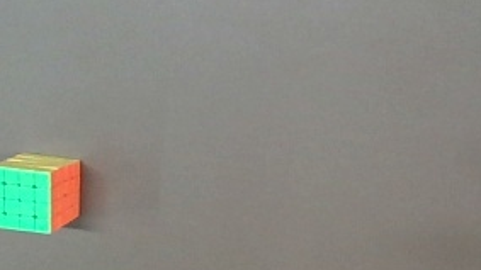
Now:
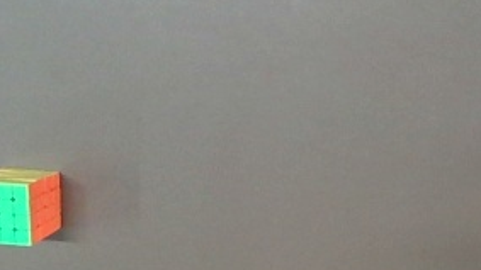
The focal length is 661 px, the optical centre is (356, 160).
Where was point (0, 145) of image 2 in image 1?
[22, 130]
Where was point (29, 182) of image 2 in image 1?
[51, 170]
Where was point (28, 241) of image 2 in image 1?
[47, 229]
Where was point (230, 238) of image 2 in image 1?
[248, 234]
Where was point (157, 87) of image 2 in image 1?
[183, 80]
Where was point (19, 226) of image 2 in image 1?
[39, 213]
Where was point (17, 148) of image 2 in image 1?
[39, 134]
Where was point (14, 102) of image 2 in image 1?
[38, 88]
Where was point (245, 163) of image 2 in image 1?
[268, 161]
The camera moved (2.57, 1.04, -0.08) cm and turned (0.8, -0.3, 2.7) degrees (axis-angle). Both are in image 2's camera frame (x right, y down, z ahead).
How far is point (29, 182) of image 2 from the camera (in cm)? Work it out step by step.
In image 1: (51, 170)
Lens distortion: small
Without the rotation = (51, 170) rotated by (-0.8, 0.3, -2.7) degrees = (56, 193)
Disparity in x = 56 - 29 = 27 px
Pixels from centre = 56 - 356 = -300 px
Depth = (focal length · move right - pixels from centre · move ahead) / disparity = (661 · 2.57 - (-300) · (-0.08)) / 27 = (1698.77 - 24) / 27 = 1674.77 / 27 = 62.0 cm
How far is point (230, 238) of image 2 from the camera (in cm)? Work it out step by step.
In image 1: (248, 234)
Lens distortion: small
Without the rotation = (248, 234) rotated by (-0.8, 0.3, -2.7) degrees = (255, 248)
Disparity in x = 255 - 230 = 25 px
Pixels from centre = 255 - 356 = -101 px
Depth = (focal length · move right - pixels from centre · move ahead) / disparity = (661 · 2.57 - (-101) · (-0.08)) / 25 = (1698.77 - 8.08) / 25 = 1690.69 / 25 = 67.6 cm
